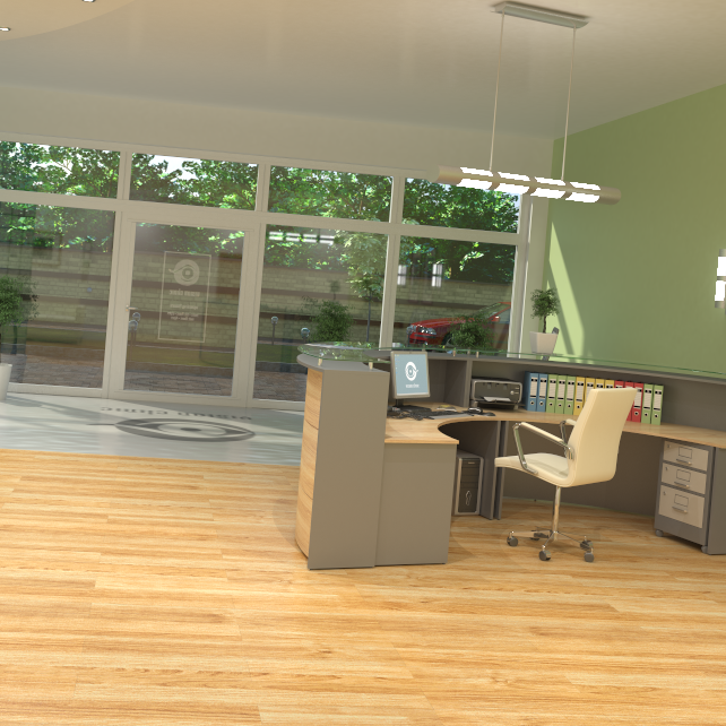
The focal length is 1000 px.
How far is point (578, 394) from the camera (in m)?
7.505
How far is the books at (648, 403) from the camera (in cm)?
734.4
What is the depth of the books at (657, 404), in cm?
730.6
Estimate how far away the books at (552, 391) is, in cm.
757.3
